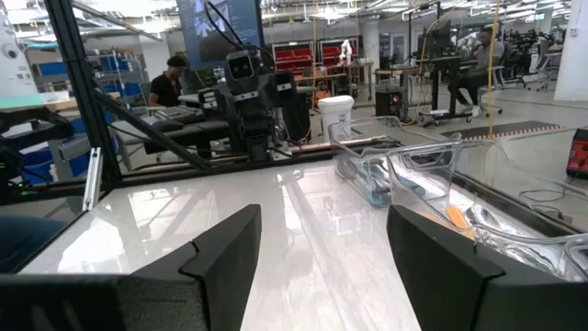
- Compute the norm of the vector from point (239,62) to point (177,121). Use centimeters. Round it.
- Roughly 63 centimeters
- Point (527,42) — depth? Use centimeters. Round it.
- Roughly 498 centimeters
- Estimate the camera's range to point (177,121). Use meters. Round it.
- Roughly 1.10 meters
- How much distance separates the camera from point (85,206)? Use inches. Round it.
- Roughly 24 inches
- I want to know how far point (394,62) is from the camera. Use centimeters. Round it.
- Roughly 507 centimeters
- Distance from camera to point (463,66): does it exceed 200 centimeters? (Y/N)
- Y
